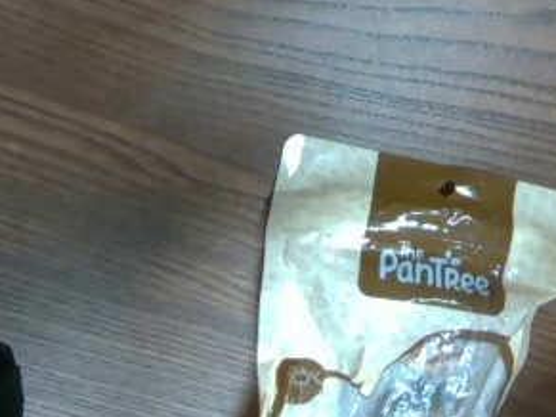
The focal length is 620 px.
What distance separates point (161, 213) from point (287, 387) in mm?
98

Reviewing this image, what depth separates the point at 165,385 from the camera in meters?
0.308

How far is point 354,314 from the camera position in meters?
0.283

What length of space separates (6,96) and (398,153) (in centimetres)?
17.3

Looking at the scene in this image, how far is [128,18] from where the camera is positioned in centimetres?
26.4

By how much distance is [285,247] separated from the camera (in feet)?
0.959

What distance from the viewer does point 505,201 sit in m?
0.289

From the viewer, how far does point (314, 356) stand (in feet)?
0.951

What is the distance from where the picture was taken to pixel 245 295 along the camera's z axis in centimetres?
29.9

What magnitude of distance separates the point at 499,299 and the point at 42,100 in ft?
0.726

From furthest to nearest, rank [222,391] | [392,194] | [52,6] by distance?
[222,391], [392,194], [52,6]

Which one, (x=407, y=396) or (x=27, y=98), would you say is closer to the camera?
(x=27, y=98)

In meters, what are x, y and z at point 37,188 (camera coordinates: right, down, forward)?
(-0.104, -0.009, 0.280)

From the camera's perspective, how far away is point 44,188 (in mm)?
280

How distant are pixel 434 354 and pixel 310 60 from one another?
0.482 feet

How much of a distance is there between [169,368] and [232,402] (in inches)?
1.39

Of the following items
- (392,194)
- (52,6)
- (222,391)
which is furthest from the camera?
(222,391)

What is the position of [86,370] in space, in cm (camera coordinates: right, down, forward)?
(-8.7, 7.4, 30.3)

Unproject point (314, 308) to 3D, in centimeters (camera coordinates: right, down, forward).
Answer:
(1.7, 4.5, 28.5)

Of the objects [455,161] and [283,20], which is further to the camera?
[455,161]

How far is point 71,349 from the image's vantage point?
0.300 metres

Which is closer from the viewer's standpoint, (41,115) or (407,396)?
(41,115)
